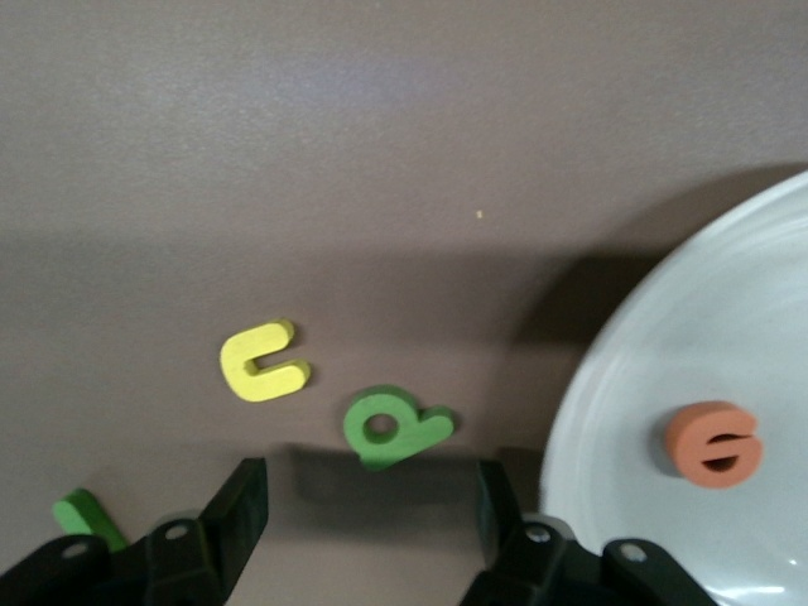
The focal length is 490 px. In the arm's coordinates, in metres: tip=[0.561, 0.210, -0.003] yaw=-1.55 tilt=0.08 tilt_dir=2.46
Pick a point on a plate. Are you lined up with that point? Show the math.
Plate: at (713, 327)
Where the gripper would land: (375, 481)
Offset right in the picture: about 0.102 m
Offset up in the picture: about 0.055 m
Picture right, in the arm's axes = (cos(yaw), sin(yaw)) = (cos(-1.55), sin(-1.55)) = (0.021, -1.000)
Picture up, in the arm's axes = (-sin(yaw), cos(yaw)) = (1.000, 0.021)
Move = offset right * picture right + offset up * picture up = 0.102 * (0.021, -1.000) + 0.055 * (1.000, 0.021) = (0.057, -0.101) m
New position = tip + move = (0.561, 0.210) + (0.057, -0.101) = (0.618, 0.109) m
Length of the move = sqrt(0.057^2 + (-0.101)^2) = 0.116 m
Lined up (within 0.02 m)? 0.116 >= 0.02, so no
